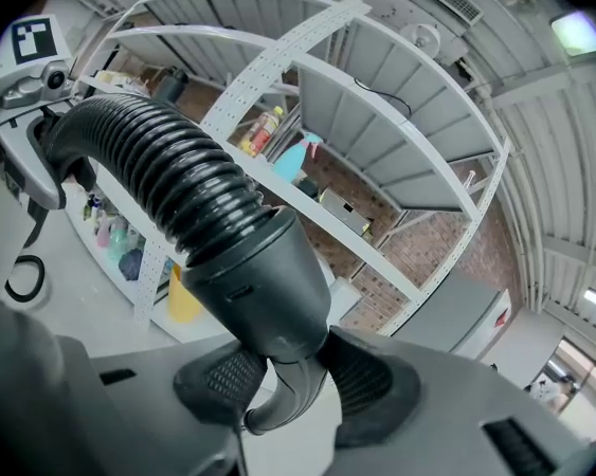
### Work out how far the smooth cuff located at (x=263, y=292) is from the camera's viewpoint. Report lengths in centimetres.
6.4

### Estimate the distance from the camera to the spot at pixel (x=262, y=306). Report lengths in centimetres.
6.5

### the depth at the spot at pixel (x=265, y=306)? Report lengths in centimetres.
6.5

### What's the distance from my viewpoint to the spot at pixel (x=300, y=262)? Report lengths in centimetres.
7.3

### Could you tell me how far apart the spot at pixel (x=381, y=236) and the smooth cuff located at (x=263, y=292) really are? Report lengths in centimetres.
130.2

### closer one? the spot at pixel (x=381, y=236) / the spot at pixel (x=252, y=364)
spot at pixel (x=252, y=364)

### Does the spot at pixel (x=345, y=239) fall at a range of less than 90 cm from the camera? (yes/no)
yes

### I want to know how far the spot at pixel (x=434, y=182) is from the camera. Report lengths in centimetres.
55.6

